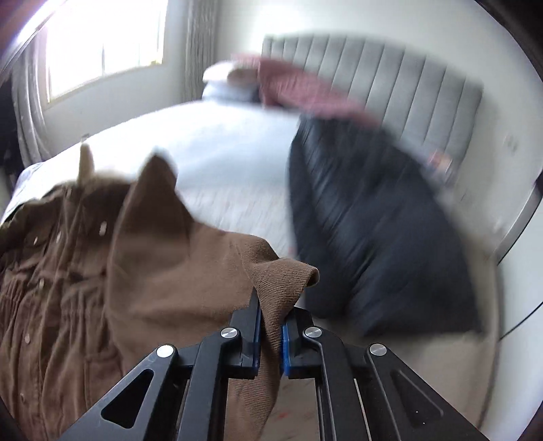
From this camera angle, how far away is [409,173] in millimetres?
363

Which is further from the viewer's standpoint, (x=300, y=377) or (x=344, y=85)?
(x=344, y=85)

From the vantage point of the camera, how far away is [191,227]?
0.284 m

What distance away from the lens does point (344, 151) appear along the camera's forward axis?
1.284 ft

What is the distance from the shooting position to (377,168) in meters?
0.355

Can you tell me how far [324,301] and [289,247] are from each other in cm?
14.5

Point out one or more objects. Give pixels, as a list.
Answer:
- black puffer jacket (373, 231)

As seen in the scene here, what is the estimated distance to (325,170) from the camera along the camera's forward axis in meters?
0.355

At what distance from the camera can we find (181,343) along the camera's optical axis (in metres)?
0.180

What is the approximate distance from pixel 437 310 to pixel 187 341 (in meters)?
0.262

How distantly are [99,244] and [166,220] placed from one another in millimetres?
151

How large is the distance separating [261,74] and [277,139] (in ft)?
2.496

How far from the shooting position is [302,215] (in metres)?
0.334

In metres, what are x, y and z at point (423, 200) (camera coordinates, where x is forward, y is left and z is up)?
(0.296, -0.263, 0.062)

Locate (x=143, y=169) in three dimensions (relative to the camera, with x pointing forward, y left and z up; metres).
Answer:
(0.272, 0.205, 0.104)

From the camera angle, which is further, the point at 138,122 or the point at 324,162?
the point at 138,122

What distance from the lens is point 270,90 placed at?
1.094m

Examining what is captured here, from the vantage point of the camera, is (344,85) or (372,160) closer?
(372,160)
